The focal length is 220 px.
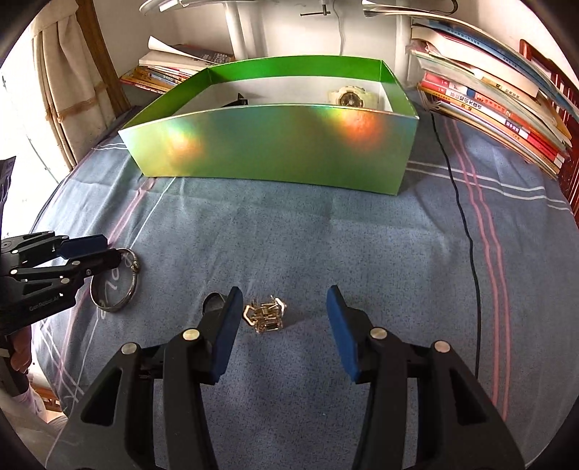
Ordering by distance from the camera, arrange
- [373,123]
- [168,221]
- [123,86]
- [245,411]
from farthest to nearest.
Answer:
[123,86], [168,221], [373,123], [245,411]

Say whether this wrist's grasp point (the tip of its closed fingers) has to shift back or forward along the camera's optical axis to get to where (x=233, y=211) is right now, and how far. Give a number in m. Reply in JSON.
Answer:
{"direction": "forward", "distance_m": 0.046}

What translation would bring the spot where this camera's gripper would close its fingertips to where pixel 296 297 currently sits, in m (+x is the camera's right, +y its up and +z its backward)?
(0.005, -0.001, -0.002)

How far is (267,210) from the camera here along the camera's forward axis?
0.171 m

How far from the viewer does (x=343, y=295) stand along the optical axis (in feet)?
0.418

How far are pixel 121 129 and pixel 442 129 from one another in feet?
1.246

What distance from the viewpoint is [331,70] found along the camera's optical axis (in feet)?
0.804

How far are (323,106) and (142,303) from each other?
0.609ft

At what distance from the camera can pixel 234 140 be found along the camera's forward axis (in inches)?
6.22

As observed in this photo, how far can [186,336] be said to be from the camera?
72 millimetres

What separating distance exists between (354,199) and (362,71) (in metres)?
0.215

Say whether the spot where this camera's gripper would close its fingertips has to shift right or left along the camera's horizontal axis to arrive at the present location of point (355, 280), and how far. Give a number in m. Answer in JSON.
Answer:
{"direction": "right", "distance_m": 0.042}

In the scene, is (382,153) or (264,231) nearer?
(382,153)

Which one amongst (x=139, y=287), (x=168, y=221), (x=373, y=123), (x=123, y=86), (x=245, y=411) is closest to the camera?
(x=245, y=411)

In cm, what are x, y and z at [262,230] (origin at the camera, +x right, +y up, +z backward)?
(-1.7, 0.4, -16.3)

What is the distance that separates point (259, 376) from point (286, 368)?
0.051 ft

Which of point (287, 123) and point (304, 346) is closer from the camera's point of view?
point (304, 346)

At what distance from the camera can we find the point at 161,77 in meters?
0.354

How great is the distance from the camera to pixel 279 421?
0.088 metres

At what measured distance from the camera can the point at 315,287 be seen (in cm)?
13.4

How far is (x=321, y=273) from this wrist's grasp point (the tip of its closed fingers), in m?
0.027

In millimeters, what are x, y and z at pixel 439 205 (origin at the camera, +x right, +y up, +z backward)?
(130, 25, -155)

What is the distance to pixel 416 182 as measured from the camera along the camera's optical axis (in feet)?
0.566

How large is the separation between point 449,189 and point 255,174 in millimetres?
180

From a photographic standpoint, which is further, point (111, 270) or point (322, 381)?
point (111, 270)

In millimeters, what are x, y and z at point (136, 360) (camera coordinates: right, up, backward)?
(-53, -45, -57)

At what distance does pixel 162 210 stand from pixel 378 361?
0.209 metres
